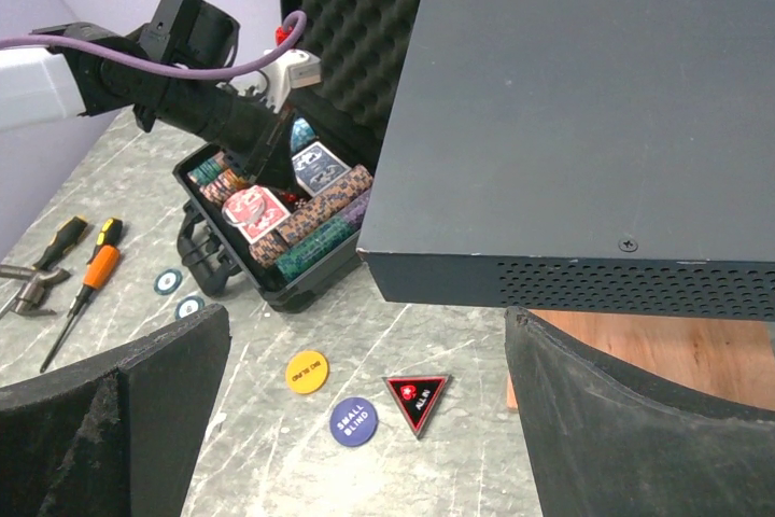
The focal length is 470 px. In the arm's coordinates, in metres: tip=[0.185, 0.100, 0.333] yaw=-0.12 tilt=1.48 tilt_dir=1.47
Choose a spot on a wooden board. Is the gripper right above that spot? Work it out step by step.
Wooden board: at (710, 354)
Where the gripper would land: (470, 483)
Error right in the picture ≈ 0.222 m
Error up in the picture ≈ 0.092 m
Picture right, in the arm's axes = (cos(yaw), sin(yaw)) = (cos(-0.12), sin(-0.12)) = (0.993, -0.120)
Picture up, in the arm's axes = (-sin(yaw), cos(yaw)) = (0.120, 0.993)
Move = error right × picture right + error up × picture up = 0.222 × (0.993, -0.120) + 0.092 × (0.120, 0.993) = (0.231, 0.065) m
Goal = tip + move = (0.185, 0.100) + (0.231, 0.065) = (0.416, 0.165) m
Distance to move = √(0.231² + 0.065²) = 0.240 m
Lined up (within 0.02 m)? 0.240 ≥ 0.02, so no
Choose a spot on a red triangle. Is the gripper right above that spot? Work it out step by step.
Red triangle: at (416, 392)
Where the gripper would land: (470, 483)
Error right in the picture ≈ -0.045 m
Error up in the picture ≈ 0.083 m
Picture right, in the arm's axes = (cos(yaw), sin(yaw)) = (cos(-0.12), sin(-0.12)) = (0.993, -0.120)
Picture up, in the arm's axes = (-sin(yaw), cos(yaw)) = (0.120, 0.993)
Move = error right × picture right + error up × picture up = -0.045 × (0.993, -0.120) + 0.083 × (0.120, 0.993) = (-0.035, 0.088) m
Goal = tip + move = (0.185, 0.100) + (-0.035, 0.088) = (0.150, 0.188) m
Distance to move = √((-0.035)² + 0.088²) = 0.095 m
Lined up (within 0.02 m)? 0.095 ≥ 0.02, so no
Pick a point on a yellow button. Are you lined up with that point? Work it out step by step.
Yellow button: at (308, 366)
Where the gripper would land: (470, 483)
Error right in the picture ≈ -0.163 m
Error up in the picture ≈ 0.121 m
Picture right, in the arm's axes = (cos(yaw), sin(yaw)) = (cos(-0.12), sin(-0.12)) = (0.993, -0.120)
Picture up, in the arm's axes = (-sin(yaw), cos(yaw)) = (0.120, 0.993)
Move = error right × picture right + error up × picture up = -0.163 × (0.993, -0.120) + 0.121 × (0.120, 0.993) = (-0.147, 0.140) m
Goal = tip + move = (0.185, 0.100) + (-0.147, 0.140) = (0.038, 0.240) m
Distance to move = √((-0.147)² + 0.140²) = 0.203 m
Lined up (within 0.02 m)? 0.203 ≥ 0.02, so no
